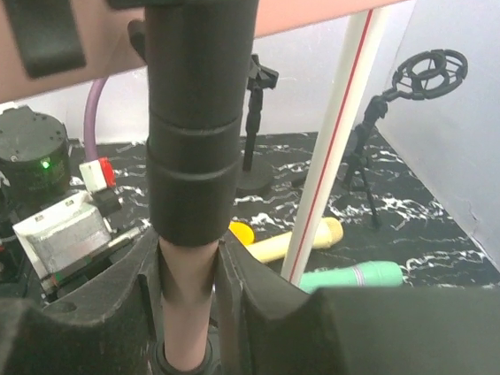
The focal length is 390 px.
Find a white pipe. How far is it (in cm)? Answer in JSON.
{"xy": [366, 22], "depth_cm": 25.9}
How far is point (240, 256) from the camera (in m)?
0.11
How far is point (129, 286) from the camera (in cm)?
8.6
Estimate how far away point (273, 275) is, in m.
0.09
